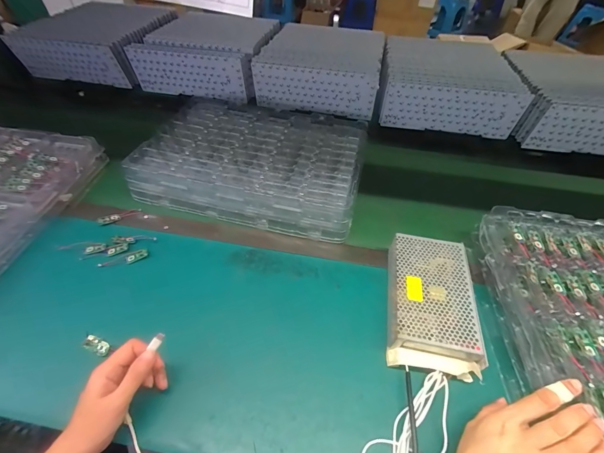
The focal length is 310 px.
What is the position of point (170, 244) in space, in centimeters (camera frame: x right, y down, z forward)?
(-23.3, 3.3, 54.7)

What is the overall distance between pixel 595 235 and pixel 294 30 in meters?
0.883

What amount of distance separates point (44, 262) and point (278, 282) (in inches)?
14.74

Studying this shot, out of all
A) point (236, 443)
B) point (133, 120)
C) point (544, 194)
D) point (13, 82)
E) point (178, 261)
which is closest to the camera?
point (236, 443)

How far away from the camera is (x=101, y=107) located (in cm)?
85.9

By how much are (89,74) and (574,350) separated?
119.7 cm

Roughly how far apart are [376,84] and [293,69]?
20.0 centimetres

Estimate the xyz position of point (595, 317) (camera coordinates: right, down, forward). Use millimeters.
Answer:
(379, 117, 399)

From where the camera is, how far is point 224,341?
44.1 cm

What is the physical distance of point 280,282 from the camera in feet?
1.661

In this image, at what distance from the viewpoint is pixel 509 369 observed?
1.369ft

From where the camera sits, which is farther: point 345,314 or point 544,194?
point 544,194

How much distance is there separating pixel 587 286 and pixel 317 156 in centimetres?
47.2

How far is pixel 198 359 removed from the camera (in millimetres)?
417

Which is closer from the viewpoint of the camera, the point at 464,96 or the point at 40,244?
the point at 40,244

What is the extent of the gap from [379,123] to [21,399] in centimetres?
83.4

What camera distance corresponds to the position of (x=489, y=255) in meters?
0.490

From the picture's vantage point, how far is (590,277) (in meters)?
0.439

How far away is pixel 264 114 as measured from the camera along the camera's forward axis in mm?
739

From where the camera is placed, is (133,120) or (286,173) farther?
(133,120)

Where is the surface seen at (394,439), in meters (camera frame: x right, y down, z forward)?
(0.107, 0.247, 0.359)

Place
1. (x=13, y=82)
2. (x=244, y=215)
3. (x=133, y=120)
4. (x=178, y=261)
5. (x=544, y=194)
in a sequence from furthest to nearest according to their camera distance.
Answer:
(x=13, y=82), (x=133, y=120), (x=544, y=194), (x=244, y=215), (x=178, y=261)

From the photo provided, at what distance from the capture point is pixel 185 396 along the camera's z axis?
38.7 centimetres
